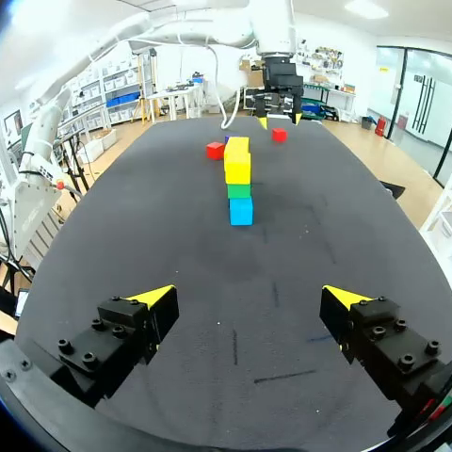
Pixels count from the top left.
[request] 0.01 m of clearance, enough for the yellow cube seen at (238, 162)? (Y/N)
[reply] N
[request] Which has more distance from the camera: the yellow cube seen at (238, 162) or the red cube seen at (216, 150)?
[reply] The red cube is deeper.
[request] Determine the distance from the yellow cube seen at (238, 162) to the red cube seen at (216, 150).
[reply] About 21.0 cm, straight-line.
